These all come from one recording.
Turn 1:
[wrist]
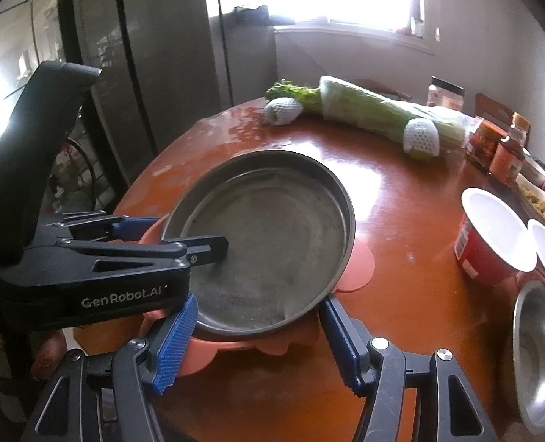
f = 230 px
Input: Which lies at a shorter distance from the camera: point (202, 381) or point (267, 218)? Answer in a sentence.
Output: In this photo, of point (202, 381) and point (267, 218), the one closer to the camera is point (202, 381).
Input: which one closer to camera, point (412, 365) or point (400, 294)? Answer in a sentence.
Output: Of point (412, 365) and point (400, 294), the shallower in depth is point (412, 365).
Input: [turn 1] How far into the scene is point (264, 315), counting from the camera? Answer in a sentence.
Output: The depth of point (264, 315) is 12.9cm.
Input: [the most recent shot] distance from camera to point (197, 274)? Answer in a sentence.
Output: The range from the camera to point (197, 274) is 15.7cm.
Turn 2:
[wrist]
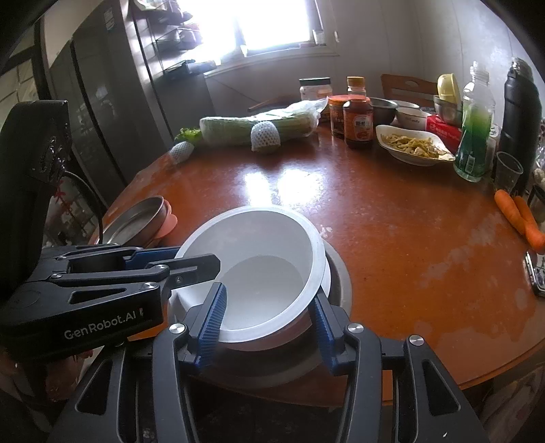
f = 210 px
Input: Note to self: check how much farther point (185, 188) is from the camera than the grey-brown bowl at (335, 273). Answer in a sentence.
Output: Behind the grey-brown bowl at (335, 273), at a greater camera distance, sits point (185, 188), by 24.5cm.
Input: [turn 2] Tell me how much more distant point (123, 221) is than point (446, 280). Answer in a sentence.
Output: How much farther point (123, 221) is than point (446, 280) from the camera: 15.0cm.
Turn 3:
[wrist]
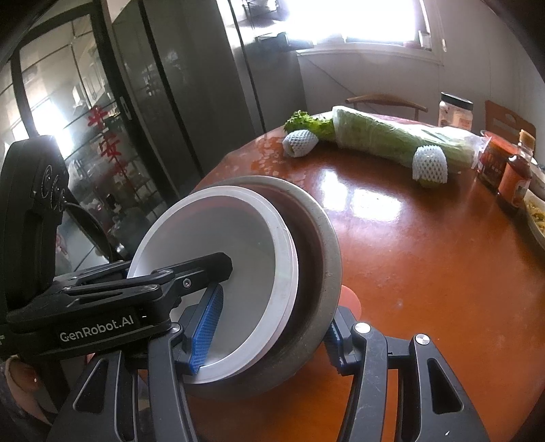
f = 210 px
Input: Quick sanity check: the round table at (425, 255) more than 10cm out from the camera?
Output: Yes.
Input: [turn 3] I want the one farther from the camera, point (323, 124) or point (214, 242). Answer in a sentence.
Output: For point (323, 124) versus point (214, 242), the deeper object is point (323, 124).
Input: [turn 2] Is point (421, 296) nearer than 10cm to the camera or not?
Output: No.
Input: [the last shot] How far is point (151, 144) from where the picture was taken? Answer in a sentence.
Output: The depth at point (151, 144) is 128.1cm.
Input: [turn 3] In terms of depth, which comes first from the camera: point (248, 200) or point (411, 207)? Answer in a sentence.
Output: Depth-wise, of point (248, 200) and point (411, 207), the nearer is point (248, 200).
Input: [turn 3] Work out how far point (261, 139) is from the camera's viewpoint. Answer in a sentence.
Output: The distance from the camera to point (261, 139) comes out to 50.9cm.
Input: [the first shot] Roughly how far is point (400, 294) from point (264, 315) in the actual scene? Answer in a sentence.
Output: The Euclidean distance from point (400, 294) to point (264, 315) measures 11.3cm.
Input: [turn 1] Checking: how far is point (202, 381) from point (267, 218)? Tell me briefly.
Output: Straight-line distance, point (202, 381) to point (267, 218): 12.3cm.
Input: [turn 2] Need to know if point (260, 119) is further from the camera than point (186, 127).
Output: No.
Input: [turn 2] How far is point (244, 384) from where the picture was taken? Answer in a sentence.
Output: The photo places point (244, 384) at a depth of 10.5cm.
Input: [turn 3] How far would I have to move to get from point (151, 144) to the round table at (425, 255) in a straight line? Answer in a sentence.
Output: The round table at (425, 255) lies at a distance from point (151, 144) of about 165.7cm.
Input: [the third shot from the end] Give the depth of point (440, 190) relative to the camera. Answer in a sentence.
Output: From the lens, point (440, 190) is about 26.6cm away.
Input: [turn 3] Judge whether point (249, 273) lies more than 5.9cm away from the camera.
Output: Yes.
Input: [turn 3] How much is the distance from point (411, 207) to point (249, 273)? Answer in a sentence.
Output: Point (411, 207) and point (249, 273) sit about 25.3cm from each other.
